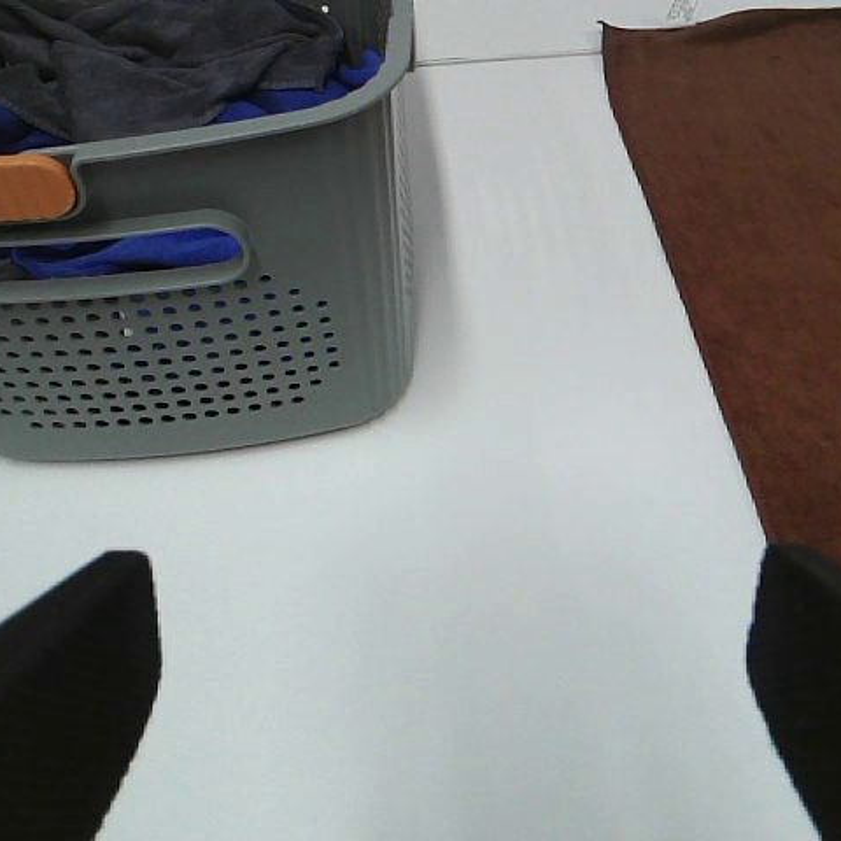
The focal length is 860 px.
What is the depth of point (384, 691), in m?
0.364
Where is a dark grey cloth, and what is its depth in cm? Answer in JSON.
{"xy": [109, 69], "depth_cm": 56.0}
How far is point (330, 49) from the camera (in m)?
0.578
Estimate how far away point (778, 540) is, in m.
0.401
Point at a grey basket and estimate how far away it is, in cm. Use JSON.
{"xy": [279, 342], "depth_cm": 39.3}
